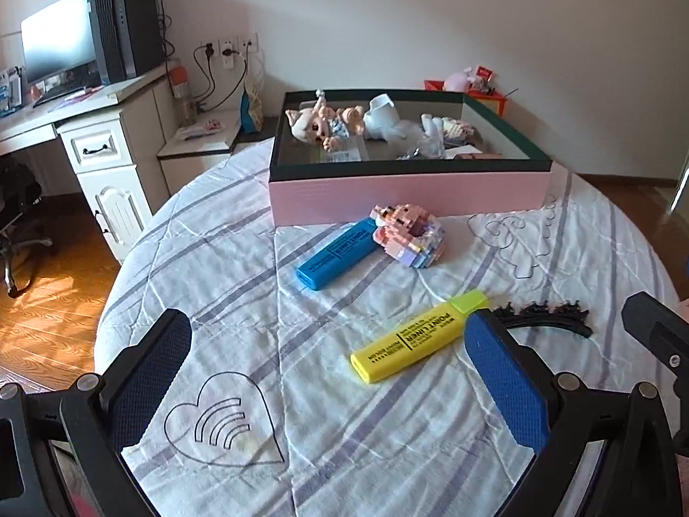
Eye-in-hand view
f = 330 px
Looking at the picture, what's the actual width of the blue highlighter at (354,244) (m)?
0.024 meters.
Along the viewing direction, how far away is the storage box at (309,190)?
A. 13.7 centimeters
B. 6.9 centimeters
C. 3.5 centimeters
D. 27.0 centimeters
D
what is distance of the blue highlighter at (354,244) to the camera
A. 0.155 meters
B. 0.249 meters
B
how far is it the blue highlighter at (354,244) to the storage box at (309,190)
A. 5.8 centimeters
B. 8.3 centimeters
A
